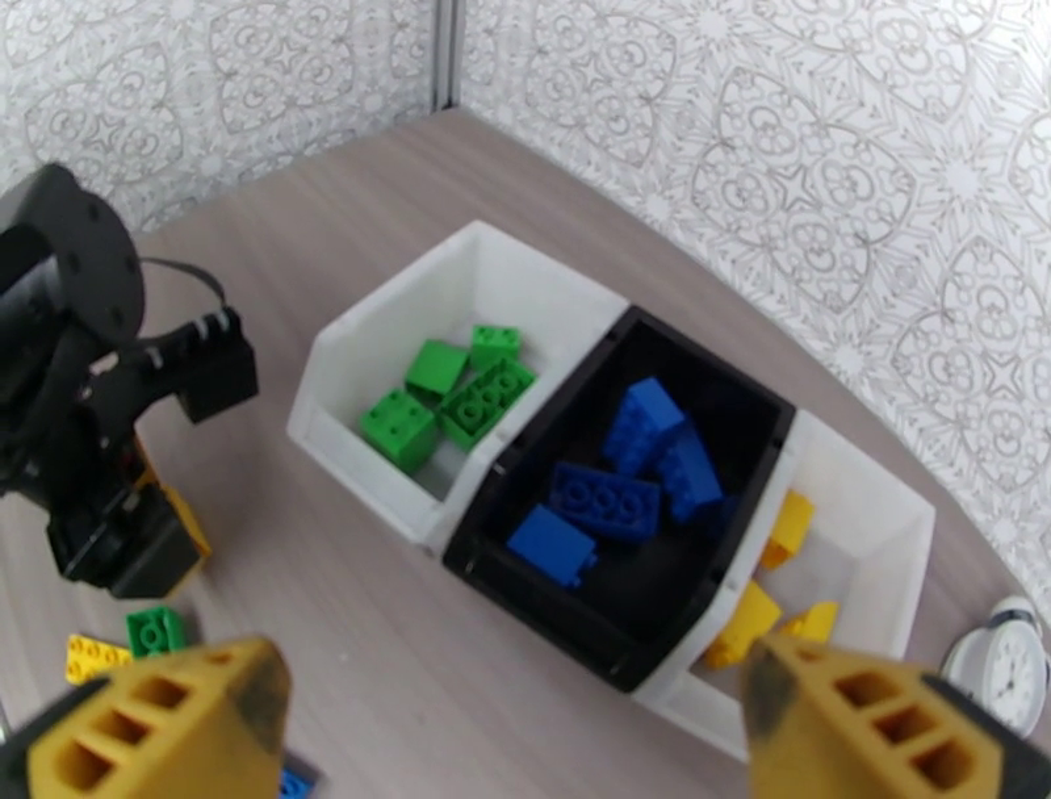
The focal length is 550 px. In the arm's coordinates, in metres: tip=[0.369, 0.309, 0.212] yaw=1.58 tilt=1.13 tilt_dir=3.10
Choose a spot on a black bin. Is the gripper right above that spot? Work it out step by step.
Black bin: at (775, 408)
Spot straight below the gripper: (492, 733)
Gap right in the picture ≈ 0.157 m
Gap up in the picture ≈ 0.162 m
Picture right, in the arm's axes = (cos(yaw), sin(yaw)) = (cos(1.58), sin(1.58)) = (-0.009, 1.000)
Picture up, in the arm's axes = (-sin(yaw), cos(yaw)) = (-1.000, -0.009)
Move = gap right × picture right + gap up × picture up = 0.157 × (-0.009, 1.000) + 0.162 × (-1.000, -0.009) = (-0.163, 0.156) m
Goal = tip + move = (0.369, 0.309) + (-0.163, 0.156) = (0.206, 0.465) m
Distance to move = √((-0.163)² + 0.156²) = 0.226 m
Lined up (within 0.02 m)? 0.226 ≥ 0.02, so no
